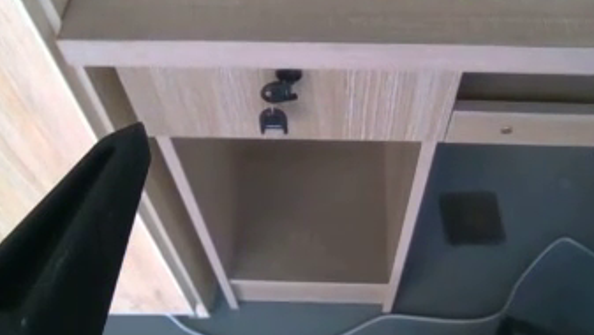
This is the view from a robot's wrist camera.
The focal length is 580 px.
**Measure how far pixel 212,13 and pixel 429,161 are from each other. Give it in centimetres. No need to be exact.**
Approximately 27 centimetres

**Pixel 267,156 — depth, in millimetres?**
Approximately 1042 millimetres

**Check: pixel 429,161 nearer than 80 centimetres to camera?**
Yes

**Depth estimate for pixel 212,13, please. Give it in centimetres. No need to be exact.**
Approximately 44 centimetres

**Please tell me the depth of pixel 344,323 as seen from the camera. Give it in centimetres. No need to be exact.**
Approximately 98 centimetres

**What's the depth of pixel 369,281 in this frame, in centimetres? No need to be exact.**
Approximately 92 centimetres

